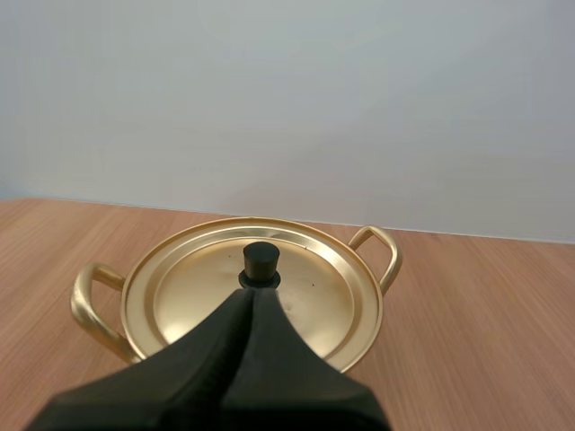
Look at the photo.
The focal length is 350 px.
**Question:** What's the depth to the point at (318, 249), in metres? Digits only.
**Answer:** 0.270

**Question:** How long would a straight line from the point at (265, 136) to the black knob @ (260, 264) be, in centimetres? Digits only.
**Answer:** 21.2

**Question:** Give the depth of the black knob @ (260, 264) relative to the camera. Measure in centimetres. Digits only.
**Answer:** 21.6

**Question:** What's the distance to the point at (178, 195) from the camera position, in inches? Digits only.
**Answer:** 16.9

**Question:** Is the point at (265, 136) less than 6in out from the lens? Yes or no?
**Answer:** no

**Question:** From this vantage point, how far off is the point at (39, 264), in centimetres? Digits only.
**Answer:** 33.3

